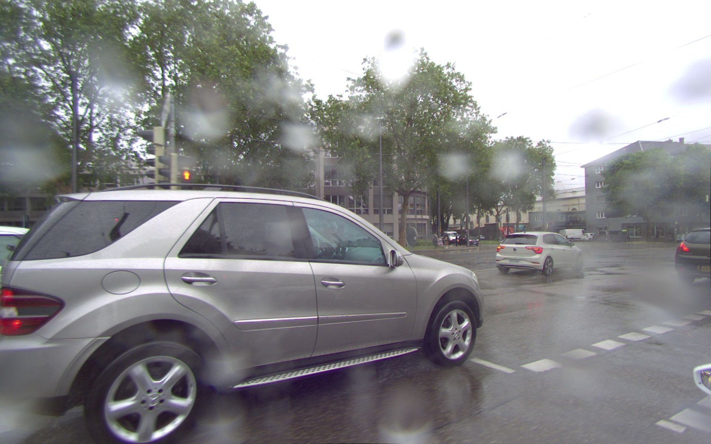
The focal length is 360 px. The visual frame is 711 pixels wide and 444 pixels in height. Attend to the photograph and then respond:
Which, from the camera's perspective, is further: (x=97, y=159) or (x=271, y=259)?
(x=97, y=159)

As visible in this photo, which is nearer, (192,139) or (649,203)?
(192,139)

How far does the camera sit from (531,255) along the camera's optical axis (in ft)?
38.0

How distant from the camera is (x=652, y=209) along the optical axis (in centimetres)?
6293

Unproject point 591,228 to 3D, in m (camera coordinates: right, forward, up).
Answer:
(46.43, 72.38, -0.79)

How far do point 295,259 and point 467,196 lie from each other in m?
75.9

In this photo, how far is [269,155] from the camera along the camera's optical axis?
37.7 meters

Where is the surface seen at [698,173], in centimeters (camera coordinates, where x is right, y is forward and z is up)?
(5165, 5524, 743)

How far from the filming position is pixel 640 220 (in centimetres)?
6273

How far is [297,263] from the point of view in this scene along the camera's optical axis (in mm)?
3005

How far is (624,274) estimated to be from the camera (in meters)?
11.6

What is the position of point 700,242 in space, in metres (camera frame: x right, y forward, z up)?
(8.86, 9.45, -0.44)

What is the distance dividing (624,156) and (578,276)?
191 feet

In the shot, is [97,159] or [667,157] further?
[667,157]

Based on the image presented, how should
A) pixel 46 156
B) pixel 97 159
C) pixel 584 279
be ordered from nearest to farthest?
pixel 584 279
pixel 46 156
pixel 97 159

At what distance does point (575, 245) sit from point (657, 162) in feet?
175

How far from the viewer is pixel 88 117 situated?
29.4m

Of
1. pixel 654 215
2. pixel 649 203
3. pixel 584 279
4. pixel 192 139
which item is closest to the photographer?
pixel 584 279

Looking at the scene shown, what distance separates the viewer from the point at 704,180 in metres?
54.5

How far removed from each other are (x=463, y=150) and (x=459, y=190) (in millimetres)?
36136

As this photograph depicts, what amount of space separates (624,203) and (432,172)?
34.2 metres

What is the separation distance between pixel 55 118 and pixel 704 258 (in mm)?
38843

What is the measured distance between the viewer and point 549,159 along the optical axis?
6356cm
